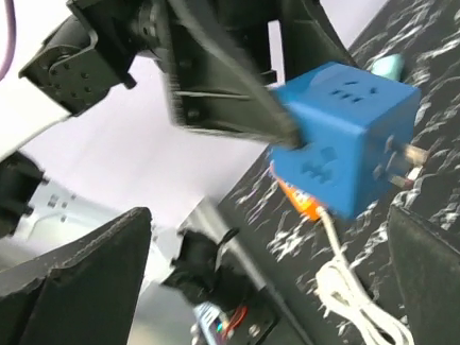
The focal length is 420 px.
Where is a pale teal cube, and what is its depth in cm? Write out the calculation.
Pixel: (388, 66)
Edge pixels: (374, 62), (402, 69)
Span in pixels = sqrt((402 - 374)^2 + (69 - 62)^2) = 29 px
Real span: about 5.0 cm
Depth = focal length * real span / span in pixels = 420 * 5.0 / 29 = 72.4 cm
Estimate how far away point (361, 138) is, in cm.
19.2
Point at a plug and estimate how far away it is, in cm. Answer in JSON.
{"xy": [348, 133], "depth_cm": 19.4}
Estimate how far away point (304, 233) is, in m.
0.65
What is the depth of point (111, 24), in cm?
31.5
